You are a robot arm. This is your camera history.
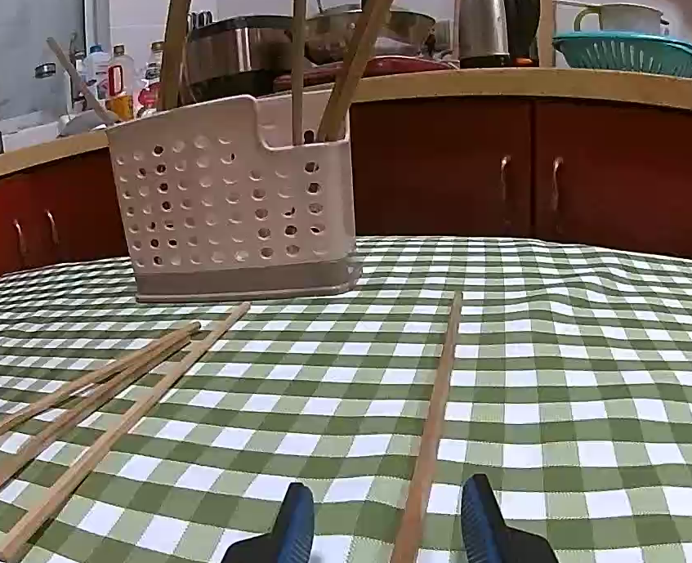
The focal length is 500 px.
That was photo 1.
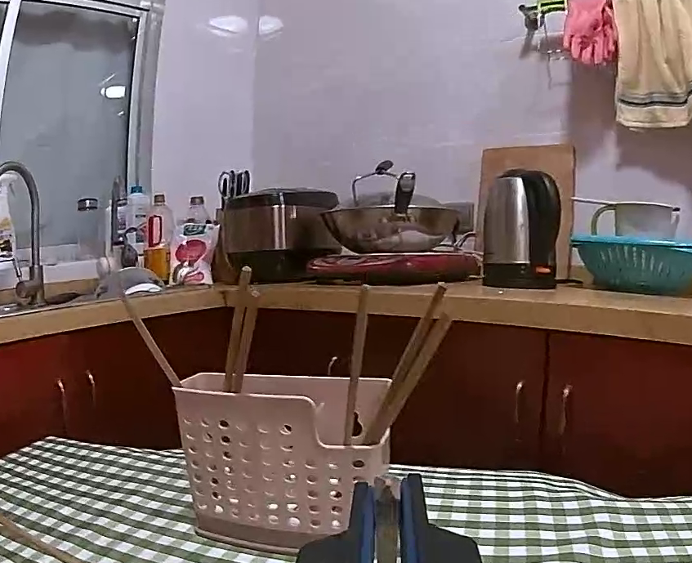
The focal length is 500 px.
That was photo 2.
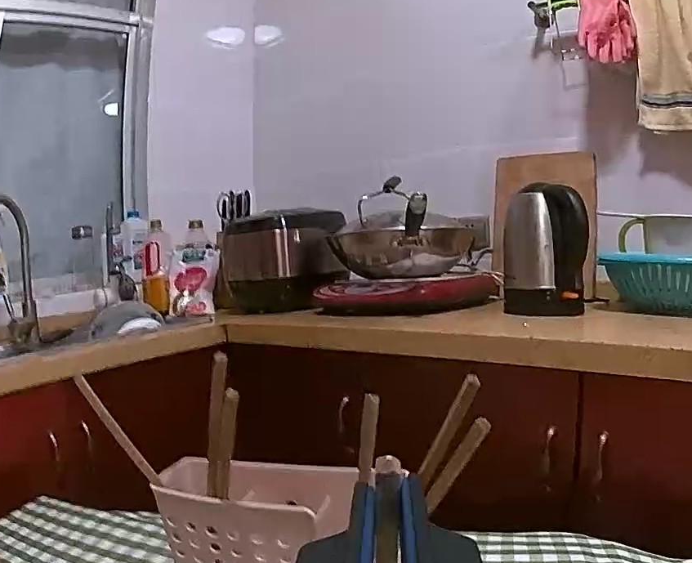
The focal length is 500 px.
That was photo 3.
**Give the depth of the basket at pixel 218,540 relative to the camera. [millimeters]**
305

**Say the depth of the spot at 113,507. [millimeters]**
791

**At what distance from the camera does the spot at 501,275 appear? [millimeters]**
1052

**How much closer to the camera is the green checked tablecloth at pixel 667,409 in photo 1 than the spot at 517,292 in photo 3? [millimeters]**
656

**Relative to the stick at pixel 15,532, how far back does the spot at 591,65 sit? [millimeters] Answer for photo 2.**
601

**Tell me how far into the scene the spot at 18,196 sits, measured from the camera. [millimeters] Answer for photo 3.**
1337

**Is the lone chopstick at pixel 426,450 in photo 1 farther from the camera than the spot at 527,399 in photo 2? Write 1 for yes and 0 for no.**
0

